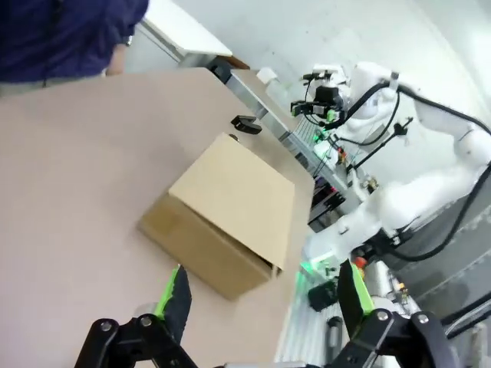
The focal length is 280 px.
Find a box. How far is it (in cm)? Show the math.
Position in the image: (231, 223)
Endpoints: (180, 176), (284, 263)
Size in pixels = sqrt((284 - 180)**2 + (263 - 176)**2) = 136 px
True size ~ 18.2 cm
Depth = focal length * true size / size in pixels = 280 * 18.2 / 136 = 37.5 cm
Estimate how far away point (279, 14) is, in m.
2.774
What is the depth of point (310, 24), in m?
2.741
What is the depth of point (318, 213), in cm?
209.8
